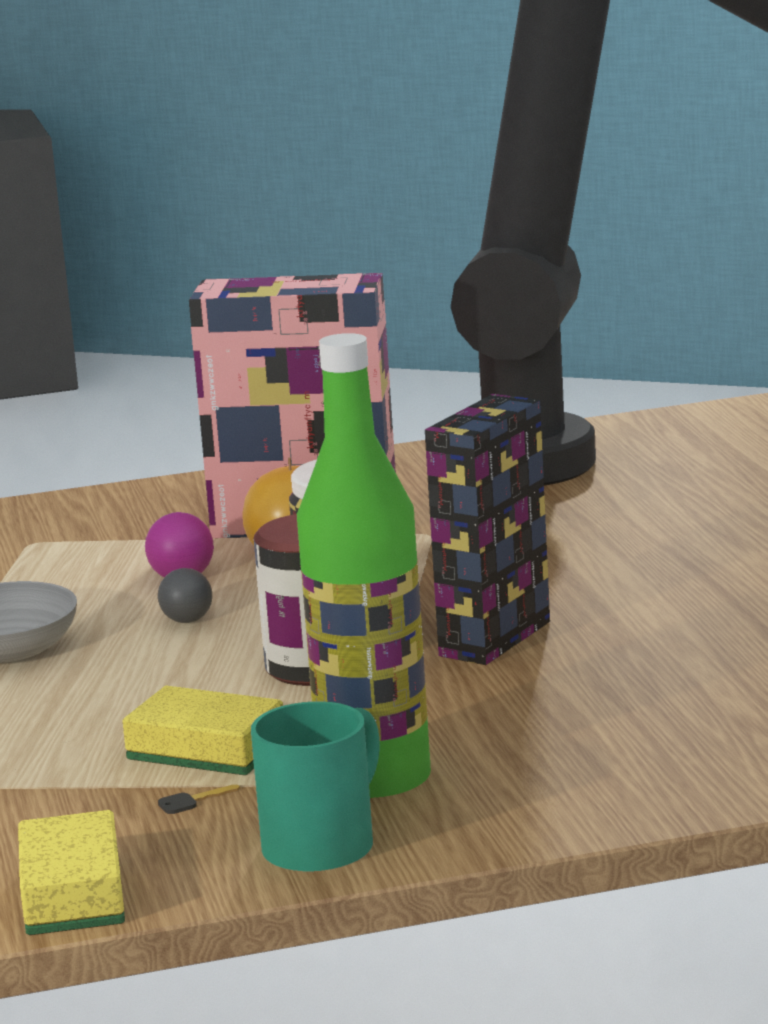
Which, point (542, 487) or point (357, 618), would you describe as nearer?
point (357, 618)

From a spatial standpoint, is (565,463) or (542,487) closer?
(542,487)

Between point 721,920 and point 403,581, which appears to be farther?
point 721,920

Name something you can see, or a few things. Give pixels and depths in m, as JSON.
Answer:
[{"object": "ball", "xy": [185, 595], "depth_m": 1.980}, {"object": "key", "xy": [189, 800], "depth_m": 1.697}]

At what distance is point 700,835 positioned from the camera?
1.610 metres

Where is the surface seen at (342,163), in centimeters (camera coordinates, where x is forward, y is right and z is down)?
(505.6, -8.2, -68.5)

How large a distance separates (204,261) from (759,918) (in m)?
2.637

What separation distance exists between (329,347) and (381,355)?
527mm

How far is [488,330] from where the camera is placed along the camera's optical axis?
7.314 feet

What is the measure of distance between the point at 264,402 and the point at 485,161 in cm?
287.1

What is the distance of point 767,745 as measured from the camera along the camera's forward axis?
1726mm

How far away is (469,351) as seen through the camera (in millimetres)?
5085

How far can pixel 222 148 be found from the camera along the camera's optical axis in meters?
5.146

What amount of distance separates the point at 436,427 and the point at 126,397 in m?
3.287

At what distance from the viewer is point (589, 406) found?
4.832 meters

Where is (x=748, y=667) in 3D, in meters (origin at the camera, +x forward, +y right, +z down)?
(1.853, 0.263, 0.112)

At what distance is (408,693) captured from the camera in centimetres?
167.4

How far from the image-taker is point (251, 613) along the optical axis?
6.611 ft
